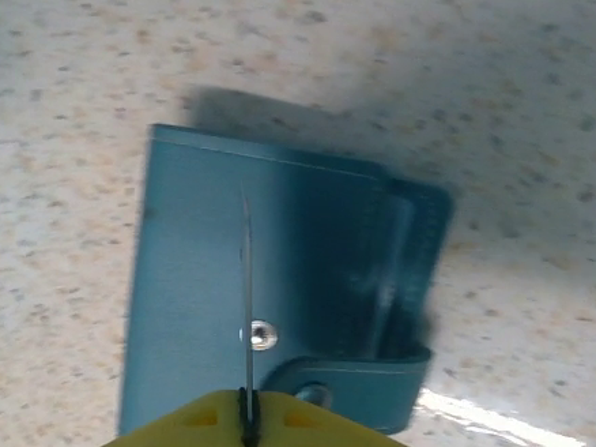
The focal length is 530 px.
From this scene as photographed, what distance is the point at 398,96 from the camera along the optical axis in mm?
140

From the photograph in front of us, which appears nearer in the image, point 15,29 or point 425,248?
point 425,248

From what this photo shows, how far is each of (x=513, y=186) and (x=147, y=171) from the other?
3.72 inches

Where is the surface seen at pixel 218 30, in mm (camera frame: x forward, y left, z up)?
(151, 23, 55)

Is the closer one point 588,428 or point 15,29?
point 588,428

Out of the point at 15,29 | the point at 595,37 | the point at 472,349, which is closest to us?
the point at 595,37

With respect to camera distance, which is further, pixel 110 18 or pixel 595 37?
pixel 110 18

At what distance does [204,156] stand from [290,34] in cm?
4.1

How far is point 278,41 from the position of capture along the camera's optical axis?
0.147m

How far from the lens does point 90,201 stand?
0.573 feet

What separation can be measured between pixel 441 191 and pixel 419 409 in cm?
6.2

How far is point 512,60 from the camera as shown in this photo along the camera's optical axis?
0.430 ft

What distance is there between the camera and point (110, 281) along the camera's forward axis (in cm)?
17.8

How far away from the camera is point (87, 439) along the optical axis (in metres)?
0.194

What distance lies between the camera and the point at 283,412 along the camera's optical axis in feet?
0.268

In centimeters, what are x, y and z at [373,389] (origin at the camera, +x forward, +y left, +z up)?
(13.4, -1.8, -4.1)

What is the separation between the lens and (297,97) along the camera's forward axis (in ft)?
0.485

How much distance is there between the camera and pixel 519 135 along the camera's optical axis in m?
0.133

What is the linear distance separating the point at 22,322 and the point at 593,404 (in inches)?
7.35

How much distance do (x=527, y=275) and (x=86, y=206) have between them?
13.5cm

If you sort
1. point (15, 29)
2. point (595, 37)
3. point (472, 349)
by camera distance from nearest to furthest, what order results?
point (595, 37) → point (472, 349) → point (15, 29)

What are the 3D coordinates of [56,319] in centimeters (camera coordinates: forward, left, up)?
(18.8, 8.9, -3.5)

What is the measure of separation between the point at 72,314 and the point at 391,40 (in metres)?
0.140
